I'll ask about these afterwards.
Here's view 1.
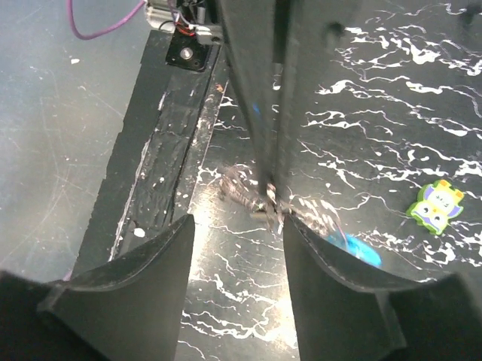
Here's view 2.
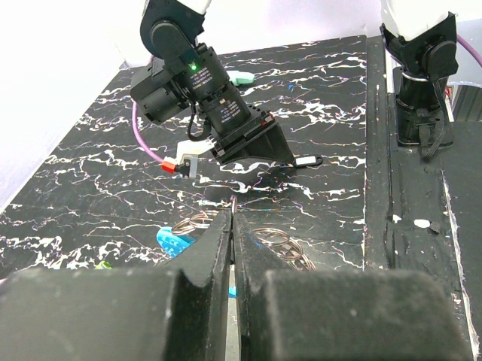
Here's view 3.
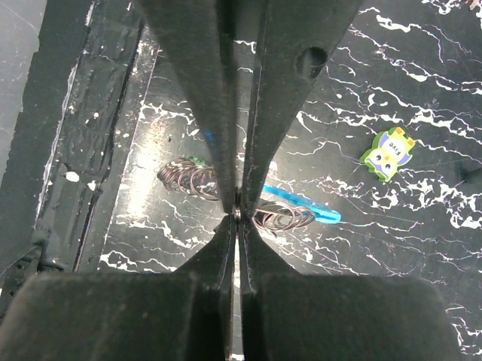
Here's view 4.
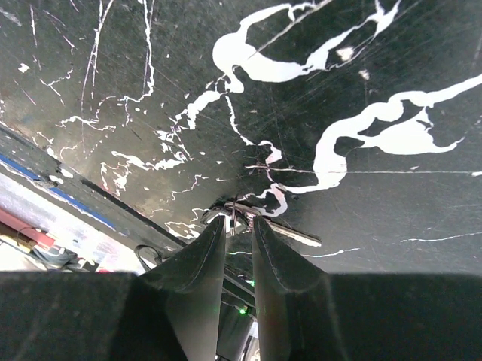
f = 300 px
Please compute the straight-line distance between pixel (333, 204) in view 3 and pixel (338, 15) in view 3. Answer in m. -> About 0.392 m
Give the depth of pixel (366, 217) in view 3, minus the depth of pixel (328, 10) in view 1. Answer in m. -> 0.341 m
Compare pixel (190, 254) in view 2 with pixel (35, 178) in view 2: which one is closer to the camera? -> Pixel (190, 254) in view 2
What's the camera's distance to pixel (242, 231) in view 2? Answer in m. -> About 0.111 m
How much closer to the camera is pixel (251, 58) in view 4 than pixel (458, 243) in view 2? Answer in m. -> 0.251 m
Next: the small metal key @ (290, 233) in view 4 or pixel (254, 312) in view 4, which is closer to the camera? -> The small metal key @ (290, 233) in view 4
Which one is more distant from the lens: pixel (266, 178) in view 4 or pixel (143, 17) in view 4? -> Pixel (266, 178) in view 4
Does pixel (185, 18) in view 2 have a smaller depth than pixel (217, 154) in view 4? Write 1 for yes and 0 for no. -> 0
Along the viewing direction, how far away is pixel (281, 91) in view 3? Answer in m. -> About 0.084 m
